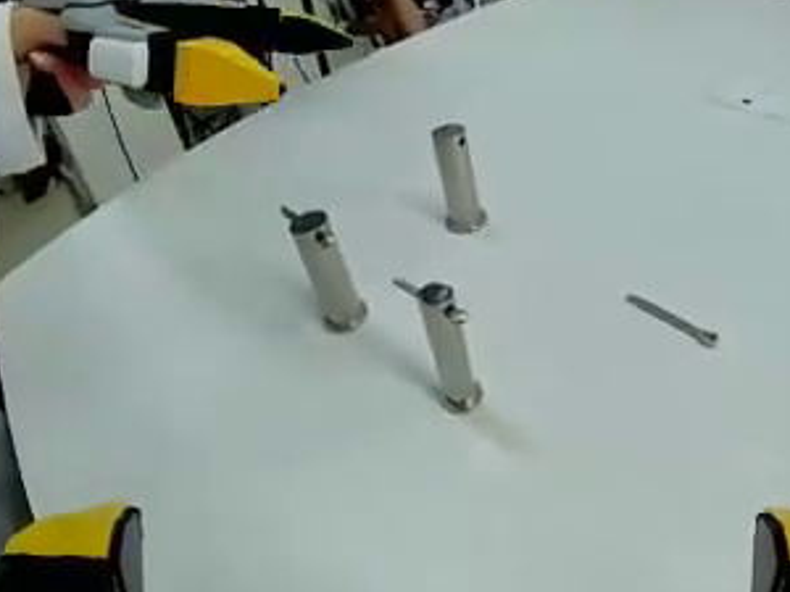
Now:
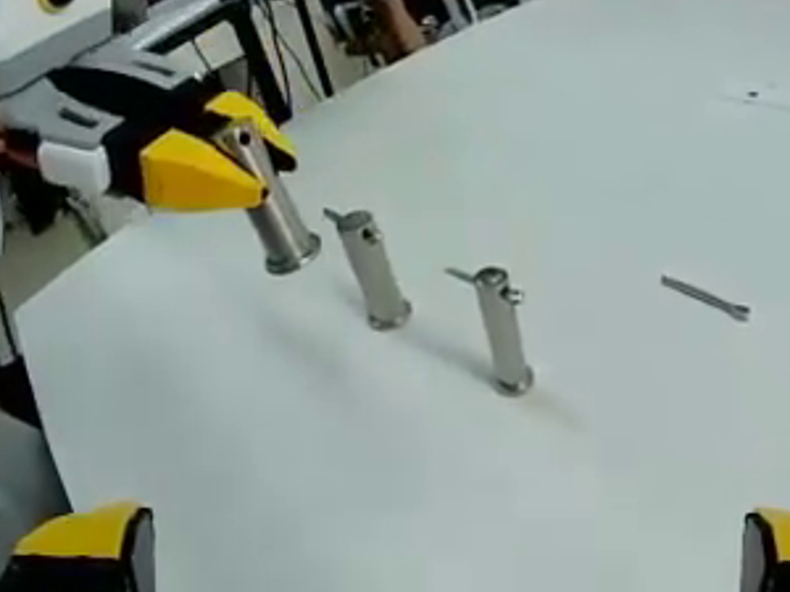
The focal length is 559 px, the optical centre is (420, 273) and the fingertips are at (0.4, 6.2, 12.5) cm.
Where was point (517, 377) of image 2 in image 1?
[465, 394]
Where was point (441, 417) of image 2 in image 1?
[390, 429]
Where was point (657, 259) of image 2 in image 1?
[624, 274]
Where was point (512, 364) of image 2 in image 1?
[459, 381]
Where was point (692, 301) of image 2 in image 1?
[657, 322]
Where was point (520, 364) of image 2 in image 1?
[468, 381]
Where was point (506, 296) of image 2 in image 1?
[450, 314]
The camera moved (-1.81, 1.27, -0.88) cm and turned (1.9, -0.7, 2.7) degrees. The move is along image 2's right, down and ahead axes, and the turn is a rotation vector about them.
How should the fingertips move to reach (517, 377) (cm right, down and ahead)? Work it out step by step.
In image 1: (465, 394)
Lens distortion: small
Corrected for the turn = (465, 394) rotated by (-1.9, 0.7, -2.7) degrees = (478, 411)
Shift in x = 478 - 517 = -39 px
Pixels from centre = 478 - 420 = 58 px
Depth = (focal length * move right - pixels from centre * move ahead) / shift = (559 * (-1.81) - 58 * (-0.88)) / (-39) = (-1011.79 - (-51.04)) / (-39) = -960.75 / (-39) = 24.6 cm
Right of the camera ~ 4.4 cm
Down from the camera ~ 4.7 cm
Offset = (right, down, depth) - fingertips = (4.4, 4.7, 24.6) - (0.4, 6.2, 12.5) = (4.0, -1.5, 12.1) cm
Between the fingers? no
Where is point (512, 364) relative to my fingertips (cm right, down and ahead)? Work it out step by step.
In image 1: (459, 381)
Lens distortion: small
Corrected for the turn = (459, 381) rotated by (-1.9, 0.7, -2.7) degrees = (472, 398)
Shift in x = 472 - 512 = -40 px
Pixels from centre = 472 - 420 = 52 px
Depth = (focal length * move right - pixels from centre * move ahead) / shift = (559 * (-1.81) - 52 * (-0.88)) / (-40) = (-1011.79 - (-45.76)) / (-40) = -966.03 / (-40) = 24.2 cm
Right of the camera = (x - centre x) * depth / focal length = (512 - 420) * 24.2 / 559 = 4.0 cm
Down from the camera = (y - centre y) * depth / focal length = (364 - 273) * 24.2 / 559 = 3.9 cm
Offset = (right, down, depth) - fingertips = (4.0, 3.9, 24.2) - (0.4, 6.2, 12.5) = (3.6, -2.3, 11.7) cm
Between the fingers? no
